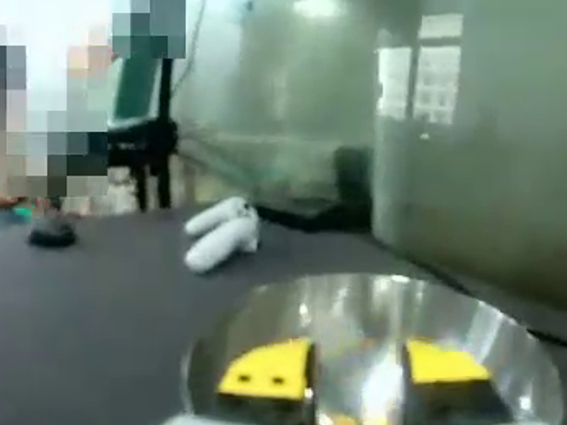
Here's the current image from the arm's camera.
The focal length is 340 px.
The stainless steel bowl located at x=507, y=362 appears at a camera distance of 16.4 centimeters.
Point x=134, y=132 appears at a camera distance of 73.9 centimeters.
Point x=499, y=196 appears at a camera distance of 39.9 centimeters.
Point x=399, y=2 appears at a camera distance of 47.8 centimeters.
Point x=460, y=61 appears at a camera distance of 41.0 centimeters.
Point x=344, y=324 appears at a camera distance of 24.1 centimeters.
